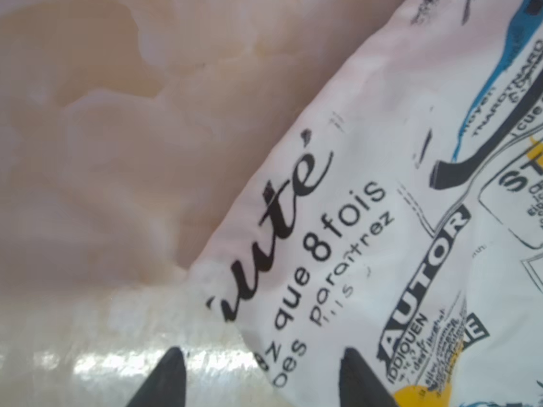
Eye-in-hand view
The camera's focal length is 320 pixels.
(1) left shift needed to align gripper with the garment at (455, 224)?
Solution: No
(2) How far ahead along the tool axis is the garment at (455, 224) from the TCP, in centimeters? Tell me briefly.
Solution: Approximately 5.1 cm.
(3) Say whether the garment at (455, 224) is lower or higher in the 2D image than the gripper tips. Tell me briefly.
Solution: In the 2D image, the garment at (455, 224) appears higher than the gripper tips.
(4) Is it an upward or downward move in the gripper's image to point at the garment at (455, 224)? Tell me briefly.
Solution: Direction: up.
